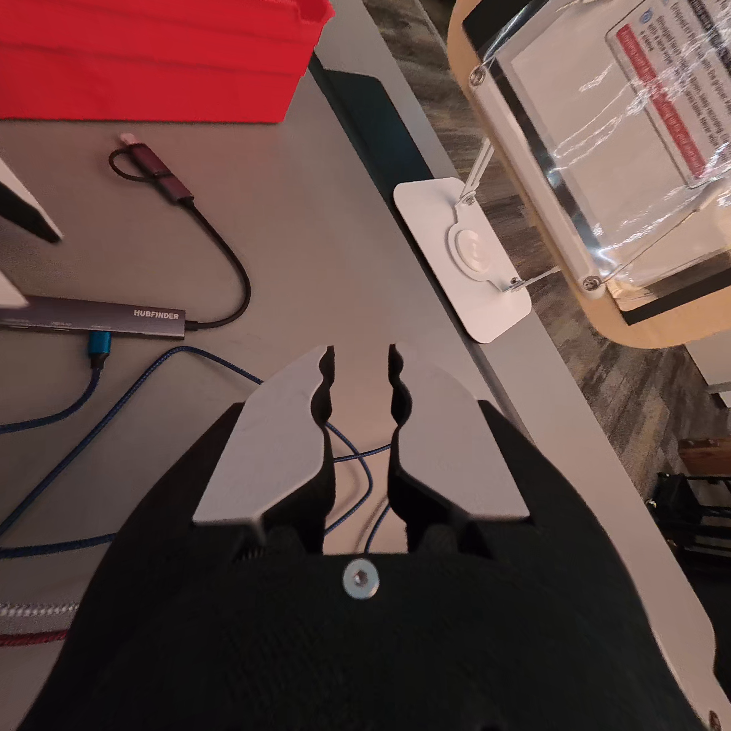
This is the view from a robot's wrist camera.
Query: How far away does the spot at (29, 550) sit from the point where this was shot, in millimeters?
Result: ~154 mm
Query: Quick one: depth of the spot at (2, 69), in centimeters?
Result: ~17.6 cm
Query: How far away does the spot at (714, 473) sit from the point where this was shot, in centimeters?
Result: ~213.4 cm
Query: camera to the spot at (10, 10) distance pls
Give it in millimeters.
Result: ~157 mm
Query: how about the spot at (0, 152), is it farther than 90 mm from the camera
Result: yes
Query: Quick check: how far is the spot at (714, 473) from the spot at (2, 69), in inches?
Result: ~134.2 in
